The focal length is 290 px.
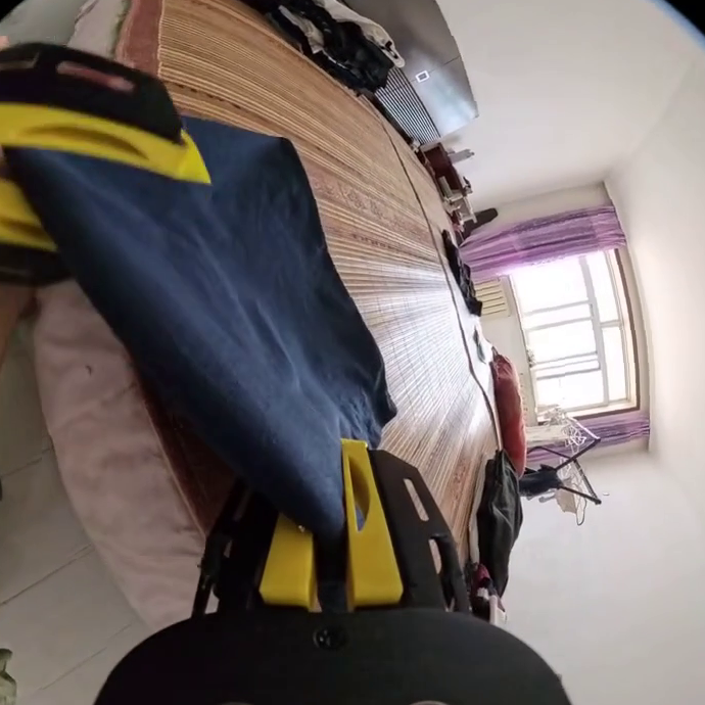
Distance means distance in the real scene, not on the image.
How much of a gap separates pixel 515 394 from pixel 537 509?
2685 millimetres

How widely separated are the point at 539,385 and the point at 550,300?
1265 millimetres

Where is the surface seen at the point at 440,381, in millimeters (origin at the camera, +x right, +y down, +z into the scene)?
(227, 70, 722)

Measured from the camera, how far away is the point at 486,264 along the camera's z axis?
378.8 centimetres

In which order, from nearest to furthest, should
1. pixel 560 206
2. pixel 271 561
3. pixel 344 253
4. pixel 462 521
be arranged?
pixel 271 561, pixel 344 253, pixel 462 521, pixel 560 206

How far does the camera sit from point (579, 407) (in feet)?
11.845

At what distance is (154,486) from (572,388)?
4948 mm

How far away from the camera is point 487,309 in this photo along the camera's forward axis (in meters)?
3.977

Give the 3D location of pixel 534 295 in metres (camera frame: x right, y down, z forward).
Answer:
(2.661, -0.923, 3.790)

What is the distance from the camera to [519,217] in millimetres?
3541

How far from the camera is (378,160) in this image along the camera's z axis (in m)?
0.808

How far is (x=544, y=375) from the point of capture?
3.836 meters

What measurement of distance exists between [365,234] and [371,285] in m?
0.122

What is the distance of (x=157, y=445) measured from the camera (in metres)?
0.161

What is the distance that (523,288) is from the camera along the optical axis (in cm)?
383.6

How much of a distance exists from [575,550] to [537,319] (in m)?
3.109

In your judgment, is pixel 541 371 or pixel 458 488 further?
pixel 541 371

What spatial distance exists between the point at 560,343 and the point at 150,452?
4814 millimetres

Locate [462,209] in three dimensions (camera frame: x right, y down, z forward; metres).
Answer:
(1.004, -1.338, 2.442)

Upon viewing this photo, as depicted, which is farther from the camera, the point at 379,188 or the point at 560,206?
the point at 560,206

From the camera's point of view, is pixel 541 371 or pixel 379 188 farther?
pixel 541 371

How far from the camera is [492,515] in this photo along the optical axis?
61.4 cm

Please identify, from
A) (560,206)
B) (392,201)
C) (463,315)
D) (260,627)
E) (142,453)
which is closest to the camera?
(260,627)
